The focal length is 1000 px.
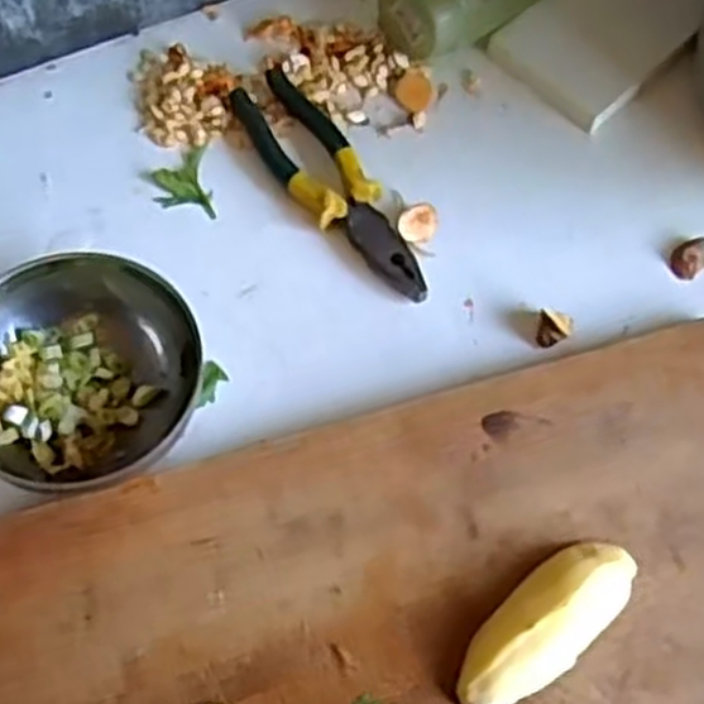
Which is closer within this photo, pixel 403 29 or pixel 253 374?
pixel 253 374

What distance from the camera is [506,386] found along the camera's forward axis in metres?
0.60

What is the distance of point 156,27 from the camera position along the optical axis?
739 mm

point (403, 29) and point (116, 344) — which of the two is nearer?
point (116, 344)

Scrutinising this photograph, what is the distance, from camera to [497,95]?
72.6cm

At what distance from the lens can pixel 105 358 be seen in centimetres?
60.3

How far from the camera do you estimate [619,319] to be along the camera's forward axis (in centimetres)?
65.4

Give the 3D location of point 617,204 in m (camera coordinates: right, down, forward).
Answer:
(0.182, -0.101, 0.692)

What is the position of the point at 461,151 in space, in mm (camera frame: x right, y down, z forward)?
(77, -141, 706)

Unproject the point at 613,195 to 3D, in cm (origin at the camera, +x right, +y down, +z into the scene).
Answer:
(17.9, -10.7, 69.4)

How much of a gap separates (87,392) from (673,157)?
16.69 inches

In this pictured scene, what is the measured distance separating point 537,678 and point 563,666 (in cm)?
1.6

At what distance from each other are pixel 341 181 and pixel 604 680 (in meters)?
0.35

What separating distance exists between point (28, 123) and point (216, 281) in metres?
0.19

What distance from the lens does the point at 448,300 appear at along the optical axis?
646mm

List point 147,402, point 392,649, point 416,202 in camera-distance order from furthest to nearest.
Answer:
point 416,202 → point 147,402 → point 392,649

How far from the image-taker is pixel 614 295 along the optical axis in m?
0.66

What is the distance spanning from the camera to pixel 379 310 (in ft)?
2.10

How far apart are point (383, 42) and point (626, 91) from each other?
175mm

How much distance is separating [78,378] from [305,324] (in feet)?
0.47

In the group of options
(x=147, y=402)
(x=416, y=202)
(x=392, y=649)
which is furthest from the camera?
(x=416, y=202)

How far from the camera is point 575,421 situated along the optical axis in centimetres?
59.2

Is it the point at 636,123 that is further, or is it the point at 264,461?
the point at 636,123
